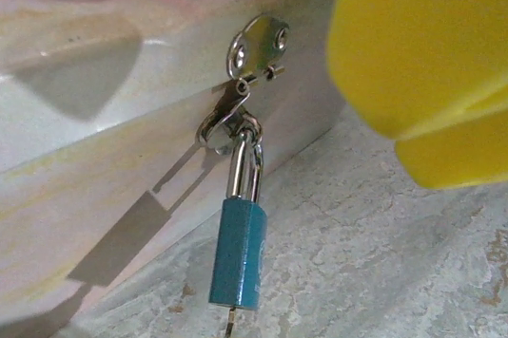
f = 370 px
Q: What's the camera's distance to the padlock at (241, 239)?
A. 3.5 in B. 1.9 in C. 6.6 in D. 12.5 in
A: A
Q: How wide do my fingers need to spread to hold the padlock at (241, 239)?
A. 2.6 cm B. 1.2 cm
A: B
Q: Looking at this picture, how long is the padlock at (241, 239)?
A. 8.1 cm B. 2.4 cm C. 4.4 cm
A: C
